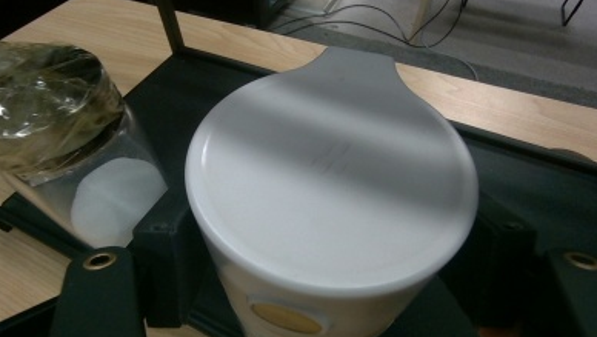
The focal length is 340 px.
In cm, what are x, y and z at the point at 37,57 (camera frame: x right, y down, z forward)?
(-10.4, -4.4, 12.9)

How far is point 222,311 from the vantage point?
17.4 cm

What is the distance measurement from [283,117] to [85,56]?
118 mm

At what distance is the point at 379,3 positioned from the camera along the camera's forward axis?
5.591 feet

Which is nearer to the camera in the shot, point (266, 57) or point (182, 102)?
point (182, 102)

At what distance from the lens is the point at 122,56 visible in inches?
13.17

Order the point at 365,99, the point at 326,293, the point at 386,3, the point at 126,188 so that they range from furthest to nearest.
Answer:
the point at 386,3 > the point at 126,188 > the point at 365,99 > the point at 326,293

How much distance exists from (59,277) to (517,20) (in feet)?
6.537

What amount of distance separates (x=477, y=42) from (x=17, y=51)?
1725mm

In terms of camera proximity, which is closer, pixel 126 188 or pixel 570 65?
pixel 126 188

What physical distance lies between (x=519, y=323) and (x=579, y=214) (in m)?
0.194

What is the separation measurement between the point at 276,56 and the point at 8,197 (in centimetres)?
24.7

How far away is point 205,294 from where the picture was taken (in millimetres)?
180

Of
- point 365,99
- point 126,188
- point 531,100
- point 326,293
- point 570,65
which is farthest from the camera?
point 570,65

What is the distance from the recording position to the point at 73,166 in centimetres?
12.8

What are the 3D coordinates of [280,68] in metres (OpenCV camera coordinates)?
(-0.017, -0.097, 0.324)

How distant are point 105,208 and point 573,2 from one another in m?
2.285

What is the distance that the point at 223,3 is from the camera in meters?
1.379

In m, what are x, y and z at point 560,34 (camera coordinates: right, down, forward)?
(1.182, -0.604, 1.538)

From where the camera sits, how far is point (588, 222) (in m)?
0.209

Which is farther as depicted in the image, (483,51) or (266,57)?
(483,51)

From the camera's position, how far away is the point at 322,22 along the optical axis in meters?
1.592

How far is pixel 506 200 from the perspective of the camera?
8.56 inches
